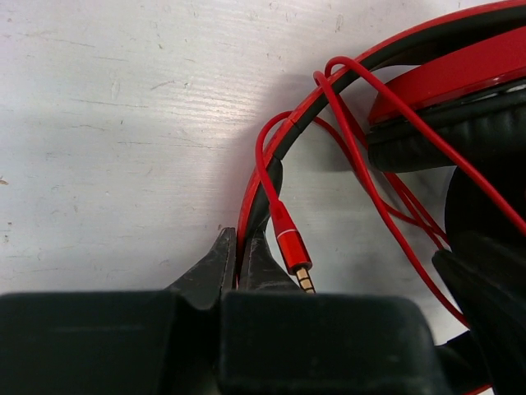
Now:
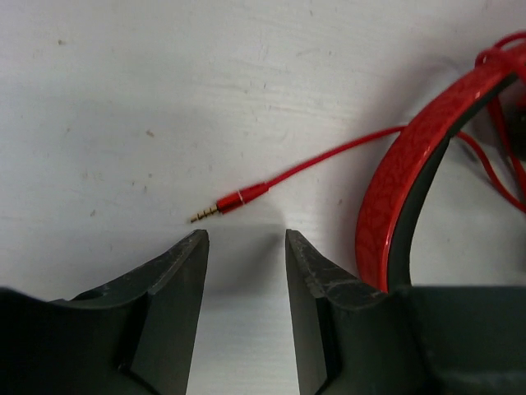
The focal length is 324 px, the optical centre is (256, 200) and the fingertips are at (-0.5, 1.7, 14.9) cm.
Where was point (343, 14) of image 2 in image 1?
[195, 45]
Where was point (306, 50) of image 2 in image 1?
[161, 83]
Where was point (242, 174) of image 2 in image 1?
[111, 211]
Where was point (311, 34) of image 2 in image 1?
[164, 67]
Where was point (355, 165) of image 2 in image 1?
[229, 190]
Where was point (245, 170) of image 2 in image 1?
[114, 206]
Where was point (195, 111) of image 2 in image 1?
[49, 154]
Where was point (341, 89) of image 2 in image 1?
[203, 118]
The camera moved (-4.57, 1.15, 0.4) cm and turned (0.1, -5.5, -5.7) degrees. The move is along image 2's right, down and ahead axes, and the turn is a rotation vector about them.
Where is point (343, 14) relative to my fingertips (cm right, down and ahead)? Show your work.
Match in image 1: (195, 45)
Lens distortion: small
With the camera's turn undone = (195, 45) rotated by (-0.1, 5.5, 5.7) degrees = (242, 44)
Shift in x = 242 − 343 = -101 px
Pixels from centre = 242 − 256 = -14 px
Depth = (focal length × move right − pixels from centre × move ahead) ÷ shift = (324 × (-4.57) − (-14) × 0.4) ÷ (-101) = (-1480.68 − (-5.6)) ÷ (-101) = -1475.08 ÷ (-101) = 14.6 cm
Right of the camera = (x − centre x) × depth ÷ focal length = (343 − 256) × 14.6 ÷ 324 = 3.9 cm
Down from the camera = (y − centre y) × depth ÷ focal length = (14 − 200) × 14.6 ÷ 324 = -8.4 cm
Offset = (right, down, depth) − fingertips = (3.9, -8.4, 14.6) − (-0.5, 1.7, 14.9) = (4.4, -10.1, -0.3) cm
Would the fingertips close on that exact spot? no
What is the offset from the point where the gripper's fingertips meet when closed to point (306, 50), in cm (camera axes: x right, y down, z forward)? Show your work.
Match in image 1: (161, 83)
Lens distortion: small
With the camera's turn undone = (161, 83) rotated by (-0.1, 5.5, 5.7) degrees = (206, 79)
Shift in x = 206 − 306 = -100 px
Pixels from centre = 206 − 256 = -50 px
Depth = (focal length × move right − pixels from centre × move ahead) ÷ shift = (324 × (-4.57) − (-50) × 0.4) ÷ (-100) = (-1480.68 − (-20)) ÷ (-100) = -1460.68 ÷ (-100) = 14.6 cm
Right of the camera = (x − centre x) × depth ÷ focal length = (306 − 256) × 14.6 ÷ 324 = 2.3 cm
Down from the camera = (y − centre y) × depth ÷ focal length = (50 − 200) × 14.6 ÷ 324 = -6.8 cm
Offset = (right, down, depth) − fingertips = (2.3, -6.8, 14.6) − (-0.5, 1.7, 14.9) = (2.8, -8.5, -0.3) cm
Would the fingertips close on that exact spot? no
